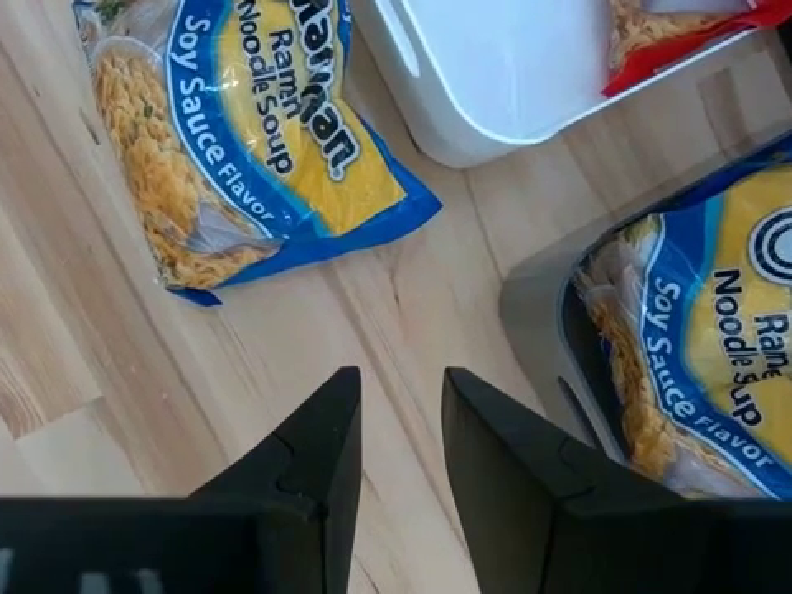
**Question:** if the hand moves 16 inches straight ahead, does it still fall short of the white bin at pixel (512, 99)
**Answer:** no

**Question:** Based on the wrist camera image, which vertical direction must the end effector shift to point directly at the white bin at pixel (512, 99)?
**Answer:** up

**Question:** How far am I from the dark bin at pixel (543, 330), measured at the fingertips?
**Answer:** 3.8 inches

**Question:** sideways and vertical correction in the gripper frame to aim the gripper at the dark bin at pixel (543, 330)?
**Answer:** right 2.3 inches, down 0.8 inches

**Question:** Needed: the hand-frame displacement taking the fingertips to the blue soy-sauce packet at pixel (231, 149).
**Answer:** left 2.1 inches, up 1.6 inches, forward 3.8 inches

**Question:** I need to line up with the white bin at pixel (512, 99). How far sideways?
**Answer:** right 2.5 inches

